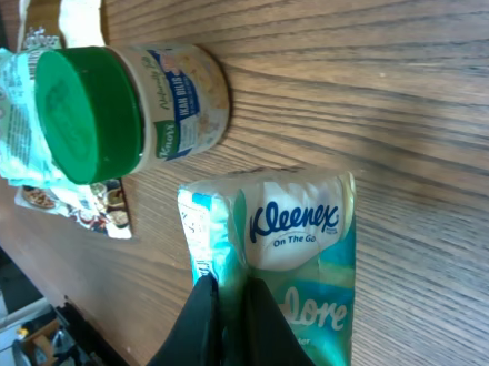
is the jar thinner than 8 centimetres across Yes
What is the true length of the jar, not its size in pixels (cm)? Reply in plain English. The true length of the jar, not its pixel size, is 10.1 centimetres.
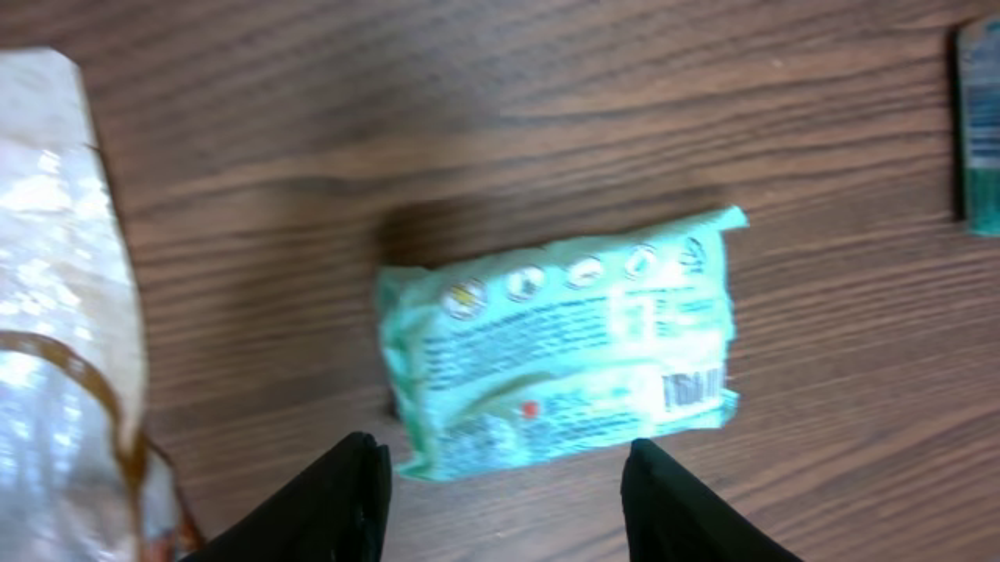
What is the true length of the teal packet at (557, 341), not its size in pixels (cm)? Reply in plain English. The true length of the teal packet at (557, 341), not its pixel size, is 11.2 centimetres.
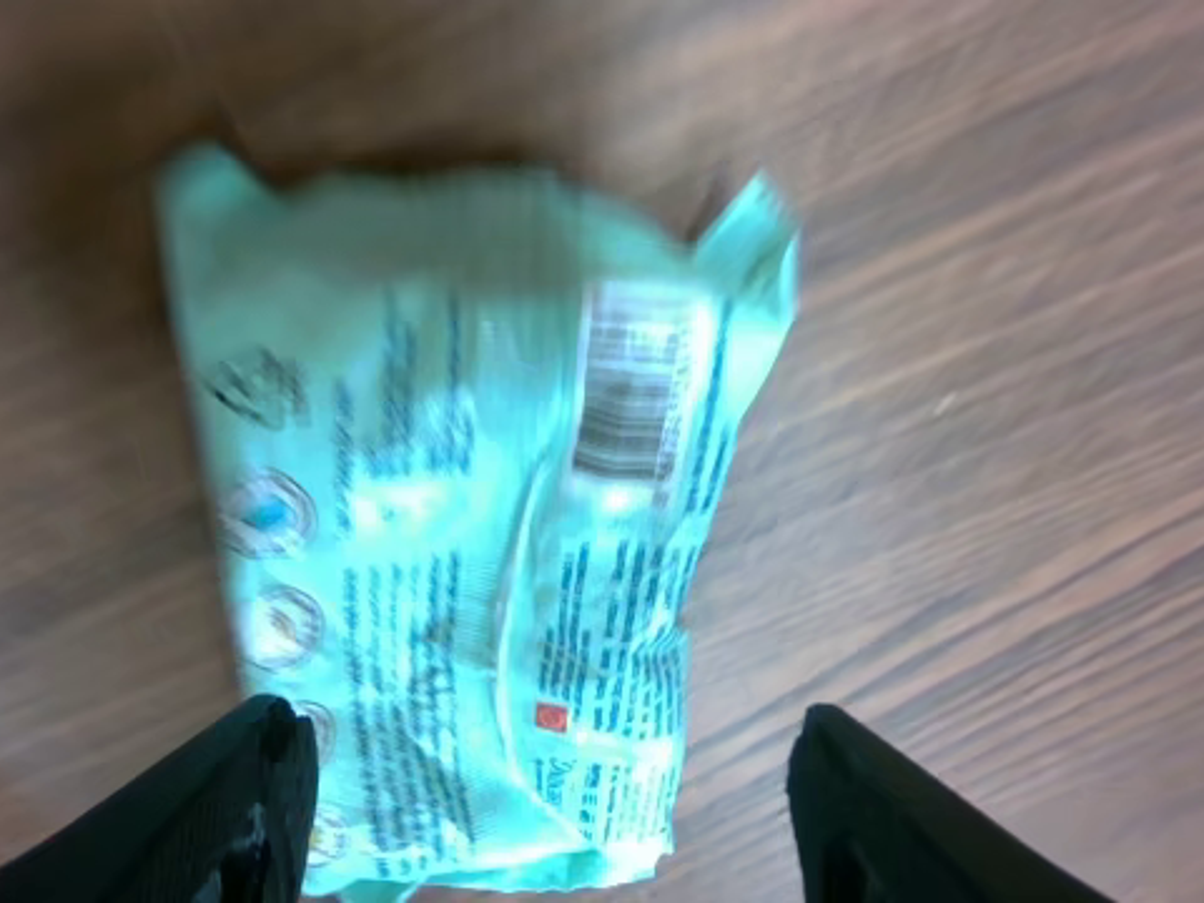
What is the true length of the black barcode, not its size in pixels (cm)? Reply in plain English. The true length of the black barcode, not its pixel size, is 2.3 centimetres.
